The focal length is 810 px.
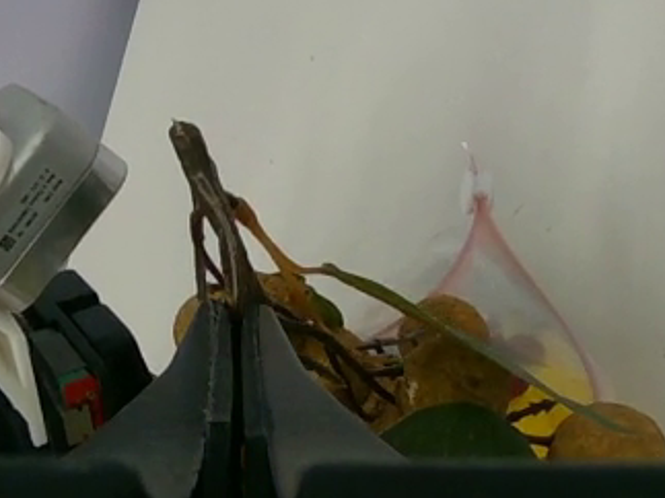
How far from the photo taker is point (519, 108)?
534mm

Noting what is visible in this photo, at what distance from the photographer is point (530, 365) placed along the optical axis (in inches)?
19.21

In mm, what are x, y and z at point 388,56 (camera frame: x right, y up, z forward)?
(41, 145, 611)

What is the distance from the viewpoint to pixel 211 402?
9.7cm

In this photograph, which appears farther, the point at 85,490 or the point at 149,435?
the point at 149,435

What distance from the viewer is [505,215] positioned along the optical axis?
1.709 feet

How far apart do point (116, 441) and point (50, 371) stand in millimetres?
104

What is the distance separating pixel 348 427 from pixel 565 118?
0.457 meters

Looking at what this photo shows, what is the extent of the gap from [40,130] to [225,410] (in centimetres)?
9.1

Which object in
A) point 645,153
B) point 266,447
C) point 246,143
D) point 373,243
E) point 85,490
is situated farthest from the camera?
point 246,143

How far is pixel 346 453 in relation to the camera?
82 mm

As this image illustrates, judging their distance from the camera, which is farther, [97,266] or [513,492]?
[97,266]

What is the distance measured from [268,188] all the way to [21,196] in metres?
0.492

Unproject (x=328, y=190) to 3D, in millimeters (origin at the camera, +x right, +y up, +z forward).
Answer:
(-4, 45, 613)

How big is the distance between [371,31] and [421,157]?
12.4 centimetres

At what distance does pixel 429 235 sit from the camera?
1.805 ft

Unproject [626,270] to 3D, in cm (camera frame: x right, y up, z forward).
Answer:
(16.3, -1.2, 46.9)

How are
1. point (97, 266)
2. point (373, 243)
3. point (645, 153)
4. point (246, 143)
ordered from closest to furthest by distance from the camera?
1. point (645, 153)
2. point (373, 243)
3. point (246, 143)
4. point (97, 266)

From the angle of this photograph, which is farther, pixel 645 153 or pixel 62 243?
pixel 645 153

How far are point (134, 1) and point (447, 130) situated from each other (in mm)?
482

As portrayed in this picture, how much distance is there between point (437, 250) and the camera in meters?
0.544

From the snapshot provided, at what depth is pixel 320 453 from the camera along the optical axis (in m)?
0.083

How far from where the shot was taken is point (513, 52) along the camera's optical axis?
0.548 meters
